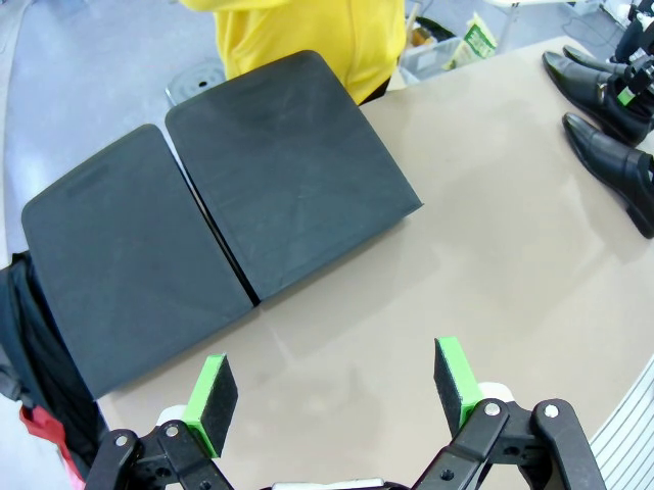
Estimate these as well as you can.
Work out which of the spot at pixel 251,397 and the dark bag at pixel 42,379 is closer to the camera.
spot at pixel 251,397

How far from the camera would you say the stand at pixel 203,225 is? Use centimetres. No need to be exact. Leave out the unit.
38

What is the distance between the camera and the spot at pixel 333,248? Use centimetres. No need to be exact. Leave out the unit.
40

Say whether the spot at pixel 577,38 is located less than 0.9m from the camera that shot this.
no

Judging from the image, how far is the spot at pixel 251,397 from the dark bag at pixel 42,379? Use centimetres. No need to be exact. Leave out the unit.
62

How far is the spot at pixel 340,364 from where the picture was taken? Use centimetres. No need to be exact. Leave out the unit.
41

